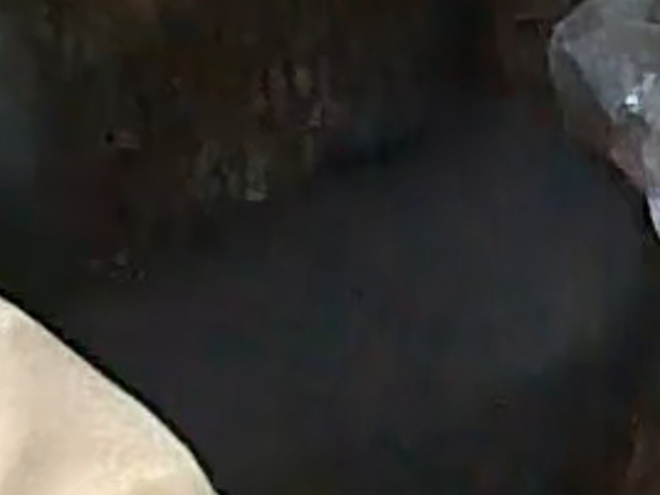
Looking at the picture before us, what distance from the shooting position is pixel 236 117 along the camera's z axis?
3.192 feet

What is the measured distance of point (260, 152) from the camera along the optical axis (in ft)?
3.172

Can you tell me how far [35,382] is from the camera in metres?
0.440

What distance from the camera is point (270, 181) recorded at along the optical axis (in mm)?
969

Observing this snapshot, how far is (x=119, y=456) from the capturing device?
0.423 meters

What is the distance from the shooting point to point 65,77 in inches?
38.70

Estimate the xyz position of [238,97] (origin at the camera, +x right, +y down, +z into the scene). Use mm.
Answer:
(-60, -100, 972)

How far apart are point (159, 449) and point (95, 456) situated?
1.8 centimetres

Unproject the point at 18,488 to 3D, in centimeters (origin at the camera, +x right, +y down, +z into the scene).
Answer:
(-8.3, 6.5, 41.5)

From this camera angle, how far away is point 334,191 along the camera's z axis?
0.965 meters

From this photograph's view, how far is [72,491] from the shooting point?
1.370 ft

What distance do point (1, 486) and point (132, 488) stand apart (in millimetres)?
35

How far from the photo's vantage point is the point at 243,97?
0.971 m

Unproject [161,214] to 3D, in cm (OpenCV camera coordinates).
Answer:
(-10.8, -2.3, 97.2)
